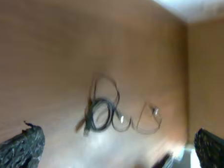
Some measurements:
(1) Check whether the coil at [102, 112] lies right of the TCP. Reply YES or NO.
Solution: NO.
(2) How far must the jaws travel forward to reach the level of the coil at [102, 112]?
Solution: 29.2 centimeters.
